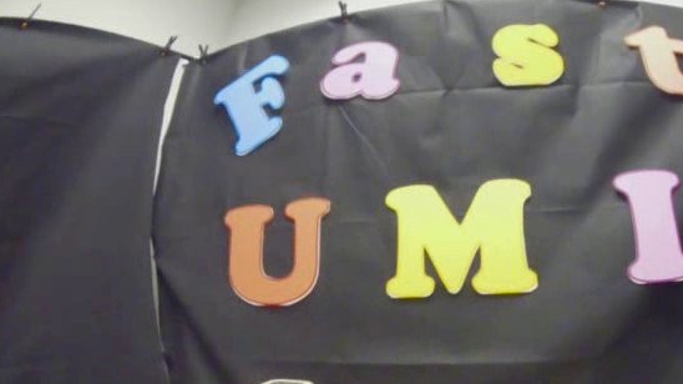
Prompt: What is the depth value of the spot at pixel (393,160)?
Response: 109.2 cm

Prompt: Identify whichever of the spot at pixel (288,340) and the spot at pixel (651,268) lies farther from the camera.
Response: the spot at pixel (288,340)

Prompt: What's the z-distance of the spot at pixel (162,368) from the camera?
Response: 97.2 cm

Prompt: distance the spot at pixel (162,368) and the spot at pixel (651,268)
Response: 132.1 cm

